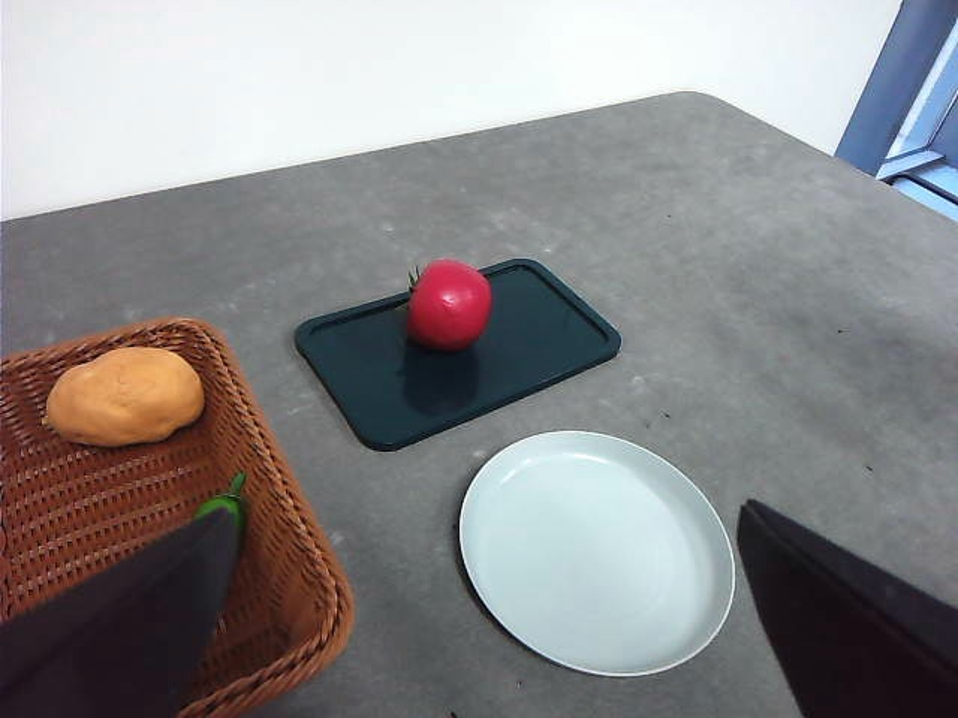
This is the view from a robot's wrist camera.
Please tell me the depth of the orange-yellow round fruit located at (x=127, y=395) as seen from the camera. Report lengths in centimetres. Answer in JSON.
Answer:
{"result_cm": 44.1}
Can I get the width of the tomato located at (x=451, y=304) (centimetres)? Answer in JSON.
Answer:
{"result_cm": 7.0}
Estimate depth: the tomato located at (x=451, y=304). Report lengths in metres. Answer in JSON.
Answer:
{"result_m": 0.571}
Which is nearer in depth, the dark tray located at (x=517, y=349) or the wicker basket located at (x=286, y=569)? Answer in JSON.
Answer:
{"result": "wicker basket"}
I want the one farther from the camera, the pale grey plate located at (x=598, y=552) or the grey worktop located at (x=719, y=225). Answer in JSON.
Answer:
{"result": "grey worktop"}
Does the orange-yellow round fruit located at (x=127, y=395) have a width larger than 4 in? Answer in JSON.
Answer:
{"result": false}
